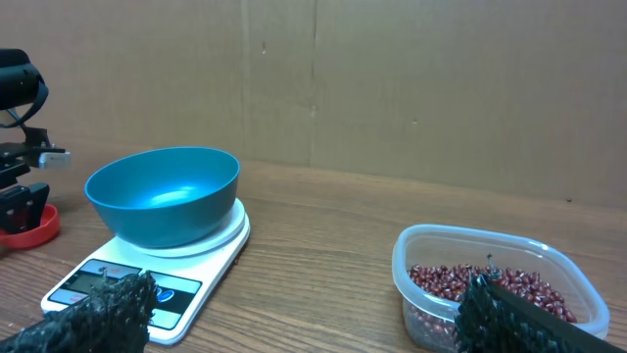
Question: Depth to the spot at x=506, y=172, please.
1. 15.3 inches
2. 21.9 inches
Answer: 2

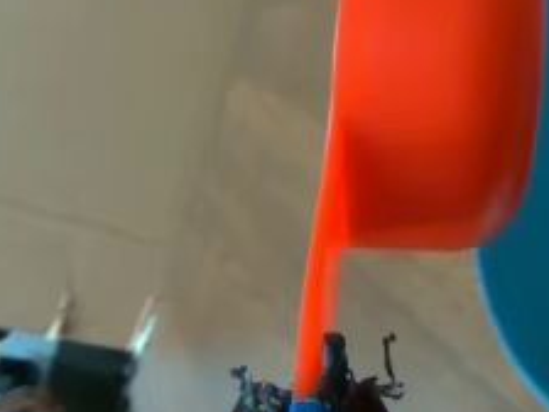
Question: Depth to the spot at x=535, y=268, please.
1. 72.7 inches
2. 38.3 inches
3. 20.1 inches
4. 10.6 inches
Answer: 4

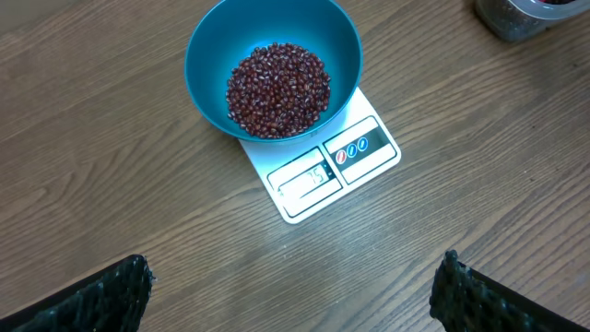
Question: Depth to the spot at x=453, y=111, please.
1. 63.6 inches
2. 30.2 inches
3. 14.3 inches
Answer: 3

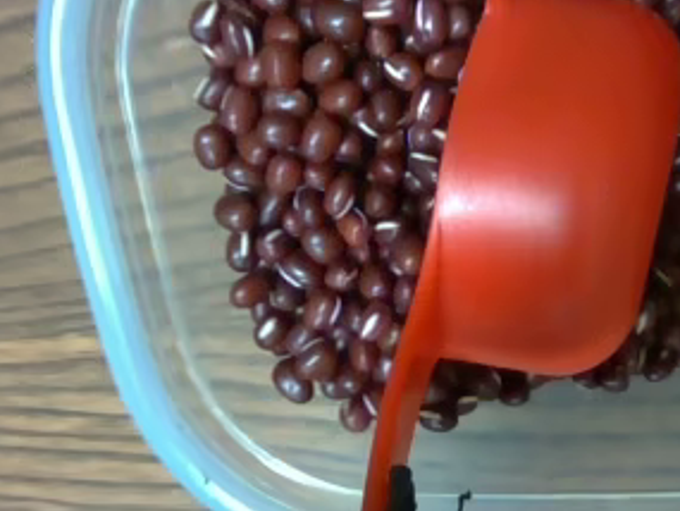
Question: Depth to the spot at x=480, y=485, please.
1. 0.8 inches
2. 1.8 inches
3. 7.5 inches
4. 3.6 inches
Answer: 3

